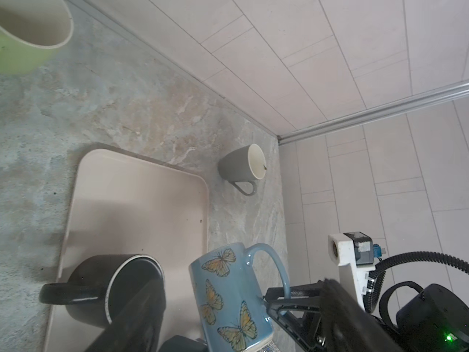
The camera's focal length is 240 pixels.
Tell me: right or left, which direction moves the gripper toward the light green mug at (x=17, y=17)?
left
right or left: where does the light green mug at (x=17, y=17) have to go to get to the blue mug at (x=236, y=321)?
right
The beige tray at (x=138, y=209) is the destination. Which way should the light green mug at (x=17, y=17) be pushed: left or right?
right
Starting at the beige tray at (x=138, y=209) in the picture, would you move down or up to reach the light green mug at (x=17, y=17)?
up
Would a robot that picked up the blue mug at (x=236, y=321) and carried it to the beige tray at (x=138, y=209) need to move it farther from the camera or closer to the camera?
farther
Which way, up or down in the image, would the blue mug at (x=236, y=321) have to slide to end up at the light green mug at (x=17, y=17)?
up
